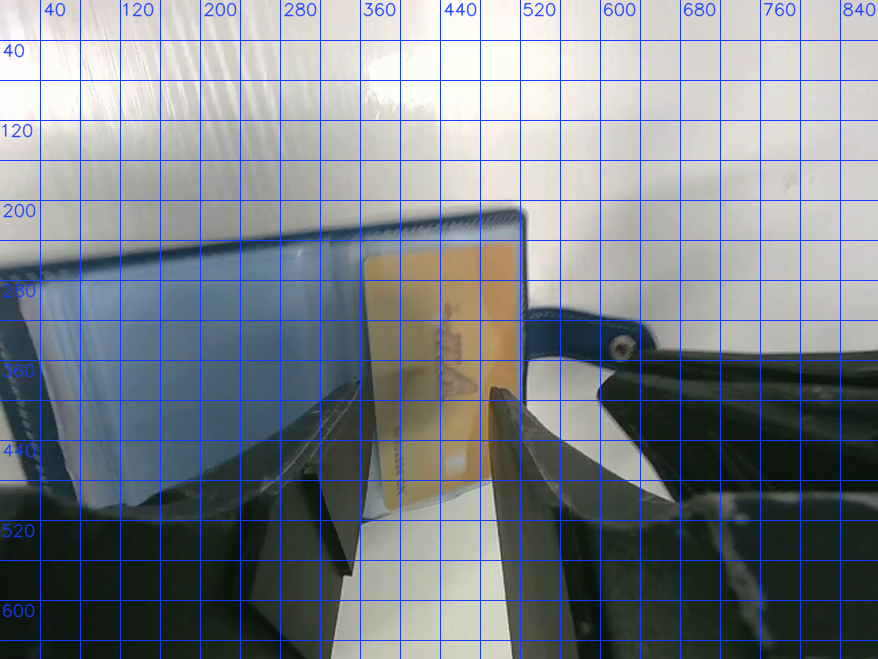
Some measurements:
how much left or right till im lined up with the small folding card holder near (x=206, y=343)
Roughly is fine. left by 59mm
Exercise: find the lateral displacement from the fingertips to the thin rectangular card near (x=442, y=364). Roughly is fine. right by 3mm
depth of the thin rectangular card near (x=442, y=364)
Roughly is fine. 181mm
